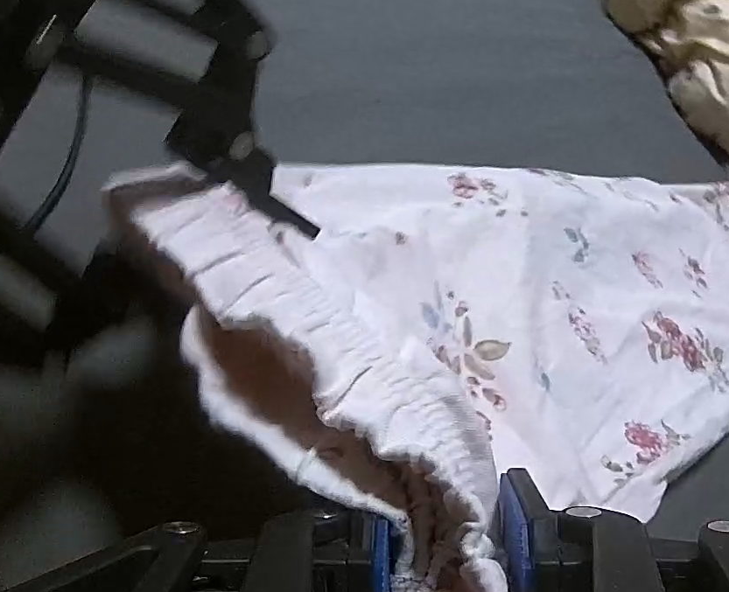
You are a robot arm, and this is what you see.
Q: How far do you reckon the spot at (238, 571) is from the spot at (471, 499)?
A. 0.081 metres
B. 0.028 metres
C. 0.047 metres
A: C.
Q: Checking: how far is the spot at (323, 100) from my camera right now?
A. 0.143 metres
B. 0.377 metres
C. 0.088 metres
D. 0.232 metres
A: B.
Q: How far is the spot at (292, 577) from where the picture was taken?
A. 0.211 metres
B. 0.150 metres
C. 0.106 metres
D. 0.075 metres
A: D.
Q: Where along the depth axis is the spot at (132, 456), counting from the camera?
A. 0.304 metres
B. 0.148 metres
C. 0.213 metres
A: C.
